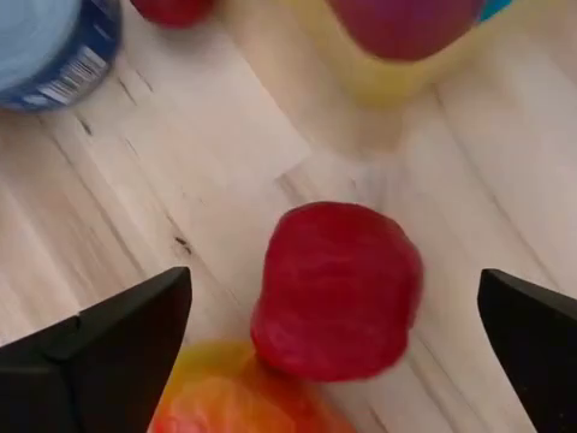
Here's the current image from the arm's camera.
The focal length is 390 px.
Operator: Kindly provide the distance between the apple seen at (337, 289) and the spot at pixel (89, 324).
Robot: approx. 0.07 meters
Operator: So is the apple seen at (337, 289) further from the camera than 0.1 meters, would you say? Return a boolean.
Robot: true
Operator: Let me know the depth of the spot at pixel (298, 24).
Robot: approx. 0.18 meters
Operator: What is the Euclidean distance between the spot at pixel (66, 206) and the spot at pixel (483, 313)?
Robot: approx. 0.19 meters
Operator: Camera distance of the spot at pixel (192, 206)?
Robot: approx. 0.19 meters
